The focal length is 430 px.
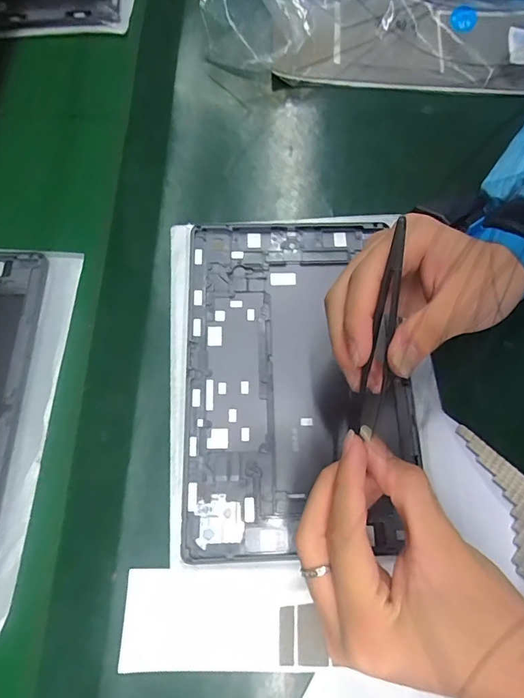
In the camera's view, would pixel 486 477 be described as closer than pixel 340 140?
Yes

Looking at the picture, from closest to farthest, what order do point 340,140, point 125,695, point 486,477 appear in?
1. point 125,695
2. point 486,477
3. point 340,140

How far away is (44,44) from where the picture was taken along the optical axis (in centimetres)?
42.4

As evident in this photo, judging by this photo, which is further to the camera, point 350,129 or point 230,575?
point 350,129

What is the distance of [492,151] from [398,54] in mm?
122

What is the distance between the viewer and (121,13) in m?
0.424

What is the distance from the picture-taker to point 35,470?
1.001 ft

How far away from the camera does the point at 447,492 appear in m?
0.303

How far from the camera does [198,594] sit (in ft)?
0.903

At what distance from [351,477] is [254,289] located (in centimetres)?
17.7

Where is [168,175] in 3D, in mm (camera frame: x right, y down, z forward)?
(-81, -151, 374)

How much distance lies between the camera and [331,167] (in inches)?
14.78

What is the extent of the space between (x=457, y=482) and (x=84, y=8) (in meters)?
0.550

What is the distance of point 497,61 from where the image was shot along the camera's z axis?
0.361 meters

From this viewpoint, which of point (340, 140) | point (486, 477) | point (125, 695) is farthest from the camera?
point (340, 140)

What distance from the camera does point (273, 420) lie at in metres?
0.313

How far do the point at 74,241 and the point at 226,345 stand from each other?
16.1 centimetres

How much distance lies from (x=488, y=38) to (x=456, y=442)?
13.70 inches

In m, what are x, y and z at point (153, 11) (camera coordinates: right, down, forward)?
(-0.107, -0.333, 0.422)

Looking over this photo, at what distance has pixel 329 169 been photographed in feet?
1.230

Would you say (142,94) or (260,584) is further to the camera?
(142,94)

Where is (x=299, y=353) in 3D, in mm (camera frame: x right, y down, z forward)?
(29, 3, 327)

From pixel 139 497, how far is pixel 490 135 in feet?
1.367
